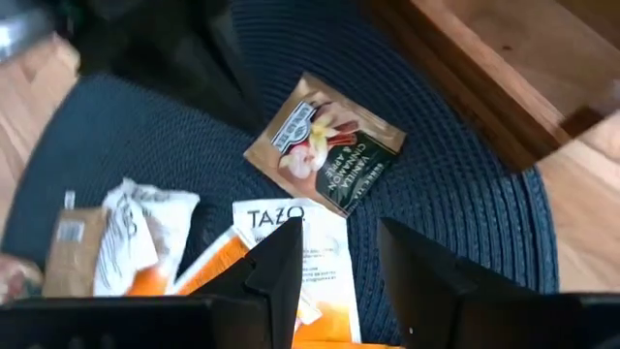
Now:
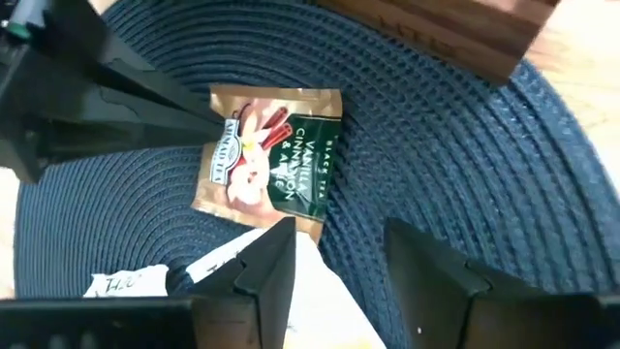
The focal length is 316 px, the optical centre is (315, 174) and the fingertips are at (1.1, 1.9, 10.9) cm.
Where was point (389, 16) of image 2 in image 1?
[465, 99]
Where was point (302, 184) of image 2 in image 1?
[345, 183]
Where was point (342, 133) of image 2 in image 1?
[392, 160]
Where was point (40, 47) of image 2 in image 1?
out of view
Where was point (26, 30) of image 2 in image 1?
out of view
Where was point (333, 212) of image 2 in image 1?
[359, 210]
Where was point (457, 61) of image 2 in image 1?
[492, 145]
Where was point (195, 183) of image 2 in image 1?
[255, 139]
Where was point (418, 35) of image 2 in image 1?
[476, 118]
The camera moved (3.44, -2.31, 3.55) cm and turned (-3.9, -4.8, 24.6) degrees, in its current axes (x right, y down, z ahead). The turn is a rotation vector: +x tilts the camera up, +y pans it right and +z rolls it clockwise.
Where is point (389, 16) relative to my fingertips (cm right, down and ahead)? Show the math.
Match in image 1: (465, 99)
Lens distortion: small
With the camera's turn undone = (465, 99) rotated by (3.9, 4.8, -24.6) degrees = (449, 7)
Shift in x = 449 - 389 = 60 px
Pixels from centre = 449 - 315 = 134 px
Depth = (focal length × move right - pixels from centre × move ahead) / shift = (316 × 3.44 - 134 × 3.55) / 60 = (1087.04 - 475.7) / 60 = 611.34 / 60 = 10.2 cm
Right of the camera = (x - centre x) × depth / focal length = (389 - 315) × 10.2 / 316 = 2.4 cm
Down from the camera = (y - centre y) × depth / focal length = (16 - 174) × 10.2 / 316 = -5.1 cm
From the fingertips = (right, down, depth) - fingertips = (2.4, -5.1, 10.2) - (1.1, 1.9, 10.9) = (1.3, -7.0, -0.7) cm
Would the fingertips close on that exact spot? no
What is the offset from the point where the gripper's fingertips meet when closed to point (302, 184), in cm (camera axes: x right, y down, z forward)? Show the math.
Match in image 1: (345, 183)
Lens distortion: small
With the camera's turn undone = (345, 183) rotated by (3.9, 4.8, -24.6) degrees = (368, 143)
Shift in x = 368 - 302 = 66 px
Pixels from centre = 368 - 315 = 53 px
Depth = (focal length × move right - pixels from centre × move ahead) / shift = (316 × 3.44 - 53 × 3.55) / 66 = (1087.04 - 188.15) / 66 = 898.89 / 66 = 13.6 cm
Right of the camera = (x - centre x) × depth / focal length = (302 - 315) × 13.6 / 316 = -0.6 cm
Down from the camera = (y - centre y) × depth / focal length = (184 - 174) × 13.6 / 316 = 0.4 cm
From the fingertips = (right, down, depth) - fingertips = (-0.6, 0.4, 13.6) - (1.1, 1.9, 10.9) = (-1.7, -1.5, 2.7) cm
Would the fingertips close on that exact spot? no
